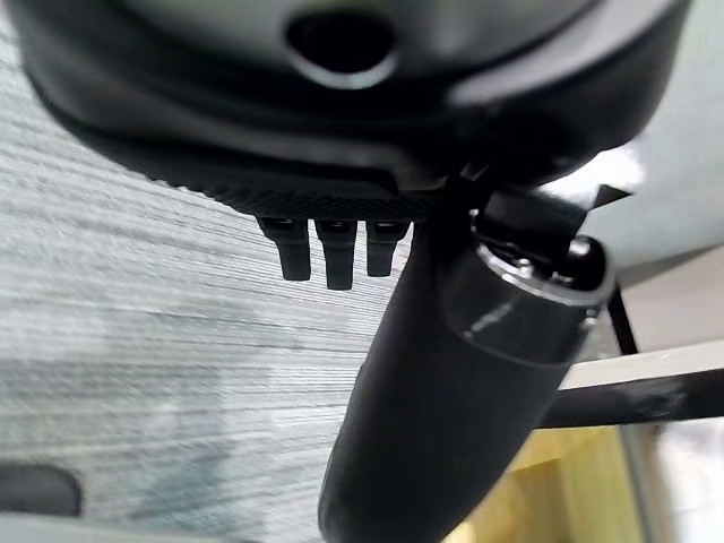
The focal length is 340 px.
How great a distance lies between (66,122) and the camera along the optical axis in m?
0.052

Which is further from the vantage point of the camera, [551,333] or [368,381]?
[368,381]

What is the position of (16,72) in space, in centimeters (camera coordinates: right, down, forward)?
(-26.5, -15.5, 24.4)

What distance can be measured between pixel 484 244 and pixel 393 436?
0.135ft

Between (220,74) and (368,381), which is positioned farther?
(368,381)

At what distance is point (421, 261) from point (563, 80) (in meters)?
0.033

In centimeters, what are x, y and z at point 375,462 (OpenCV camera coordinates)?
(-0.1, 3.7, 7.1)

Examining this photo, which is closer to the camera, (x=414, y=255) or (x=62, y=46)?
(x=62, y=46)

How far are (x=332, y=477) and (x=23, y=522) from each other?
187 mm

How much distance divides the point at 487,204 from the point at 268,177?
0.123 feet

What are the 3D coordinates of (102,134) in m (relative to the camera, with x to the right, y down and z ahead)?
(-0.041, -0.022, 0.051)

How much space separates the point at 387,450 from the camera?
0.069 m

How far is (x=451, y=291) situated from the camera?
56 millimetres

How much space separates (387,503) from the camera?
0.075 meters

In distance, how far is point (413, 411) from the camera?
0.211 ft

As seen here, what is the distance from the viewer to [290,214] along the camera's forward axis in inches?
3.21

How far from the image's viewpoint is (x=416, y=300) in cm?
6.1

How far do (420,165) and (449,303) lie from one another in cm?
2.3

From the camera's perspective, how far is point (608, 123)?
50 millimetres

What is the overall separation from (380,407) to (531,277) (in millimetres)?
38

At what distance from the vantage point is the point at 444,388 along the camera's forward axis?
0.061m
